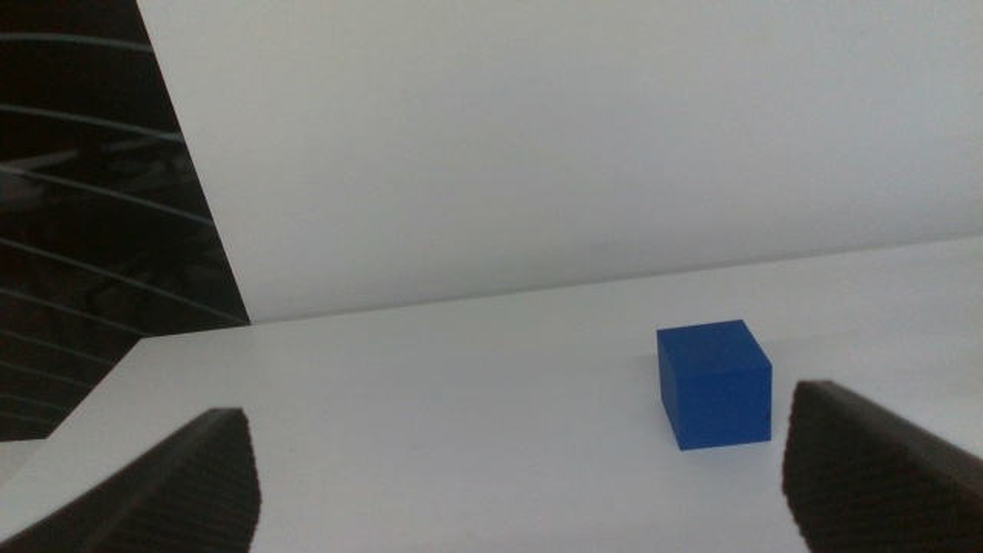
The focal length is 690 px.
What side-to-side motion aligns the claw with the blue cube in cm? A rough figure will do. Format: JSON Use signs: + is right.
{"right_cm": 12}
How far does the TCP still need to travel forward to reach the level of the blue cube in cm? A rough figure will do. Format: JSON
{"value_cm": 23}
